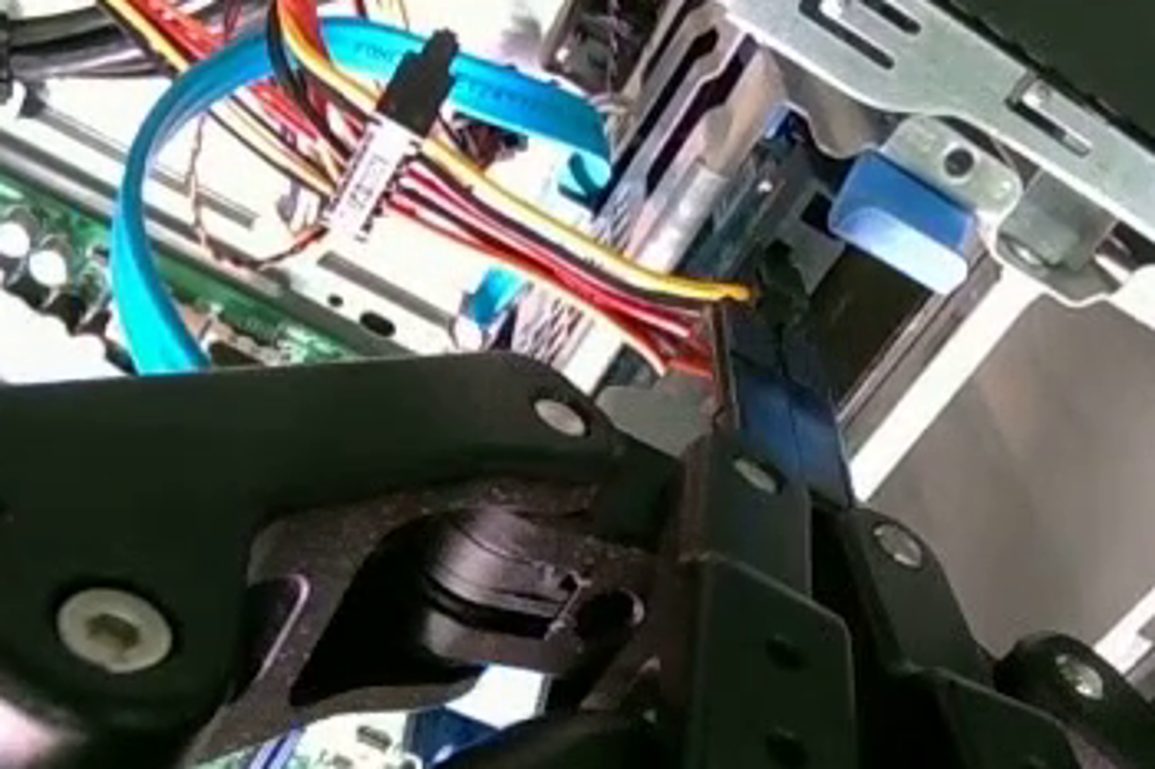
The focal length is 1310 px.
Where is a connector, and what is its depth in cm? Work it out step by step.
Location: (420, 84)
Edge pixels: (339, 233), (448, 33)
Size in pixels = √((448 − 339)² + (233 − 33)²) = 228 px
Physical size ≈ 2.6 cm
Distance = focal length × physical size / size in pixels = 1310 × 2.6 / 228 = 14.9 cm
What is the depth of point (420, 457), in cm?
9.8
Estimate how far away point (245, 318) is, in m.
0.313
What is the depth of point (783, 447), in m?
0.135
